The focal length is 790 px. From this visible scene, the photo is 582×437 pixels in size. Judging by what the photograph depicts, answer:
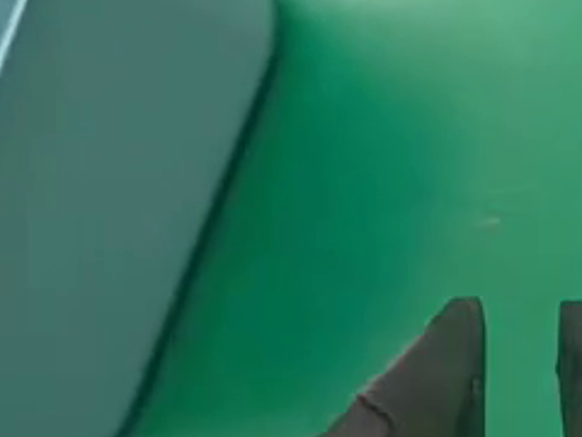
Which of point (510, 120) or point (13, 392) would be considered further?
point (13, 392)

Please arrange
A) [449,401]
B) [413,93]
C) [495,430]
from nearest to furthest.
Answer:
1. [449,401]
2. [495,430]
3. [413,93]

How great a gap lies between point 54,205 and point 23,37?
62 millimetres

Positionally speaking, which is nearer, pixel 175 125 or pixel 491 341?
pixel 491 341

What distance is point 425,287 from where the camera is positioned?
0.920ft

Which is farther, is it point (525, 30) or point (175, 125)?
point (175, 125)

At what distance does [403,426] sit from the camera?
69 millimetres

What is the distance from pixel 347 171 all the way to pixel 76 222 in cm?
10.2

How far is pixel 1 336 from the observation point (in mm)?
303

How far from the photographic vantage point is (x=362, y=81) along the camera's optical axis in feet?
1.04

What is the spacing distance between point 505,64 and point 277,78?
0.11m

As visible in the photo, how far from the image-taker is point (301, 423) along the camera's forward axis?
0.31 m

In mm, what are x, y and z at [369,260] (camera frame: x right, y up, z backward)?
(31, -16, -300)

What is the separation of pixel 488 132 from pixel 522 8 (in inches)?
1.84

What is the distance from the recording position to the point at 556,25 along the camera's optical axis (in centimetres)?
26.1

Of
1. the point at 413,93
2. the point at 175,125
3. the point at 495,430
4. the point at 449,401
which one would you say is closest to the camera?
the point at 449,401

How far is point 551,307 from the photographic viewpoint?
0.25 meters

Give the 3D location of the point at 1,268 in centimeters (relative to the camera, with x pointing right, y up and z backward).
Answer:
(-9.6, -1.7, -29.2)

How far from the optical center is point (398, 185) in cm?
29.7

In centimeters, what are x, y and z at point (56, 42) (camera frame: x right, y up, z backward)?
(-7.4, 5.7, -27.3)

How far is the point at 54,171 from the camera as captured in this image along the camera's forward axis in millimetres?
292

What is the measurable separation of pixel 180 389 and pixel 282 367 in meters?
0.06

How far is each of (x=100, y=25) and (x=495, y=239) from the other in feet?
0.50
